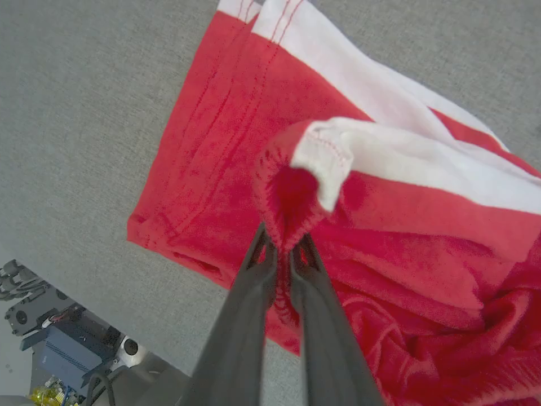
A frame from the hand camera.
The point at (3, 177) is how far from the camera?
Approximately 20.7 centimetres.
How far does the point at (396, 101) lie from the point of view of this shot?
Approximately 14.4 centimetres.
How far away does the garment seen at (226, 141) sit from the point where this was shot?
Approximately 16.2 centimetres.
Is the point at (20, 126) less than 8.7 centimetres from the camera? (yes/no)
No.
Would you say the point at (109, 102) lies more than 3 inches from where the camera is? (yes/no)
Yes.
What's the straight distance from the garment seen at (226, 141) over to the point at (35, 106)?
Approximately 14.6 centimetres.
